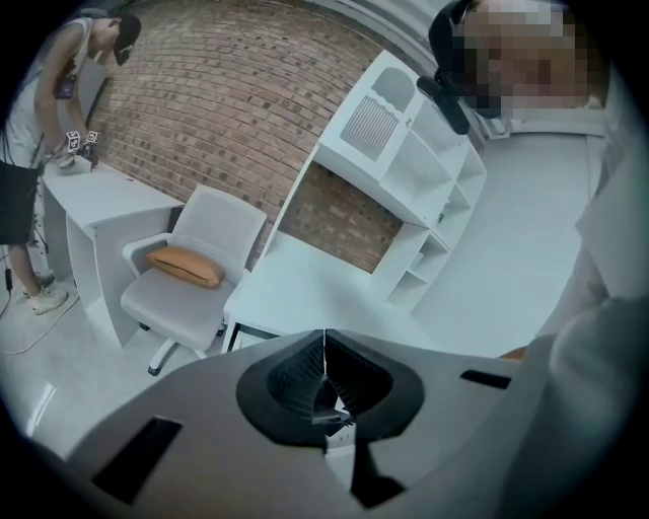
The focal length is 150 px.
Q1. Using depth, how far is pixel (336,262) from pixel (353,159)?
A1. In the real scene, pixel (336,262) and pixel (353,159) are separated by 0.577 m, point to point.

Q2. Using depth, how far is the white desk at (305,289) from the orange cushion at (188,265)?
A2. In the real scene, the white desk at (305,289) and the orange cushion at (188,265) are separated by 0.584 m, point to point.

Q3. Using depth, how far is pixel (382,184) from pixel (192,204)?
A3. In the real scene, pixel (382,184) and pixel (192,204) are separated by 0.972 m, point to point.

